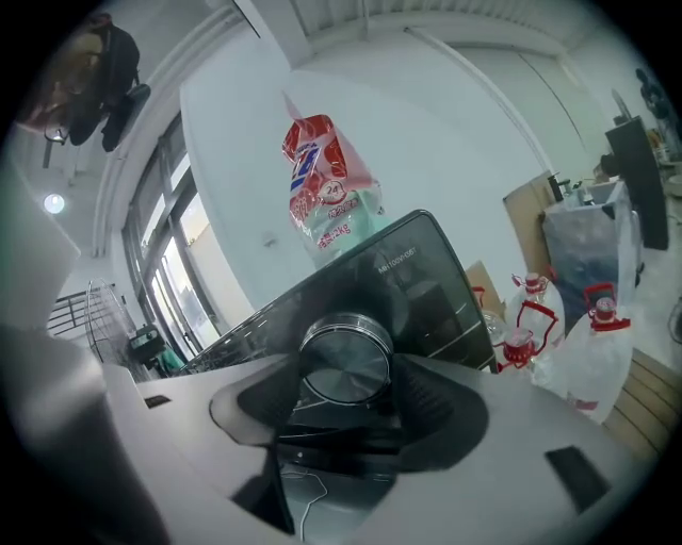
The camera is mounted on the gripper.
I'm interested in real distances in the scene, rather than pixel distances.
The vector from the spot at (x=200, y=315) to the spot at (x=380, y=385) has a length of 239.6 cm.
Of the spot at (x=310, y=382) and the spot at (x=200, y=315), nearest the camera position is the spot at (x=310, y=382).
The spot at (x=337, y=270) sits 11.0 cm from the camera.
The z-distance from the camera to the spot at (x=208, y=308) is 151.7 cm.
